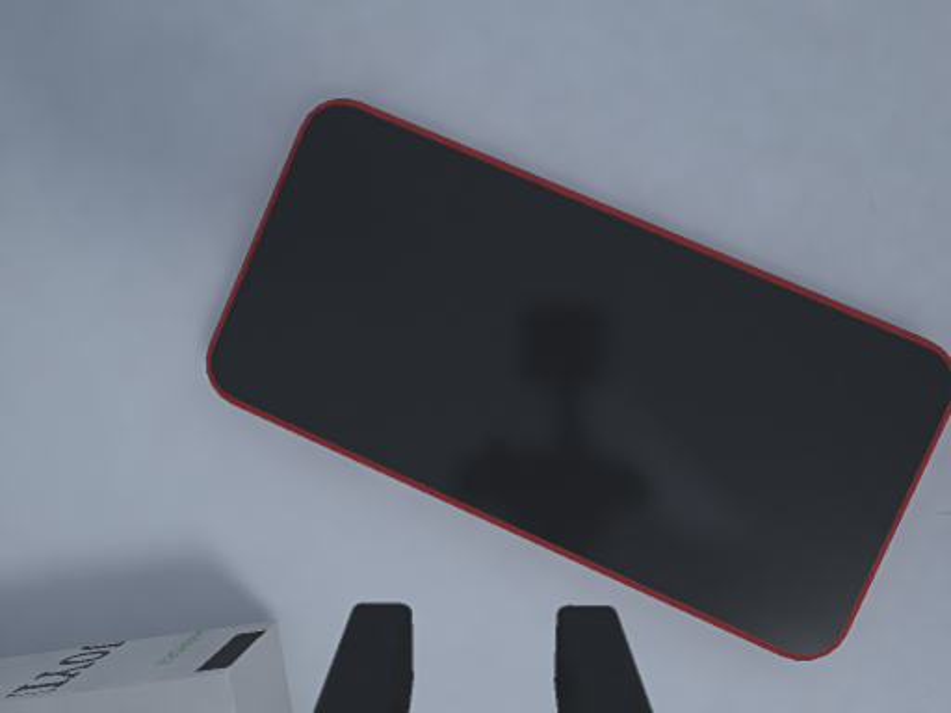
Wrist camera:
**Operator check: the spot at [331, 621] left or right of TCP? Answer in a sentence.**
Relative to my fingers, the spot at [331, 621] is on my left.

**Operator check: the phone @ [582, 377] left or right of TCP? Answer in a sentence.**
Relative to my fingers, the phone @ [582, 377] is on my right.

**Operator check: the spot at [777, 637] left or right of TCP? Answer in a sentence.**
Relative to my fingers, the spot at [777, 637] is on my right.

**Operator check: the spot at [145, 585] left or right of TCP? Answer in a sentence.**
Relative to my fingers, the spot at [145, 585] is on my left.

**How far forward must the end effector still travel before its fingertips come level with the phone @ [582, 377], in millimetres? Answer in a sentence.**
The fingertips would come level with the phone @ [582, 377] after a forward move of 95 millimetres.

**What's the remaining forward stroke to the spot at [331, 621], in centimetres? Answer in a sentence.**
The forward offset of the spot at [331, 621] from the gripper's fingertips along the tool axis is 9.0 centimetres.

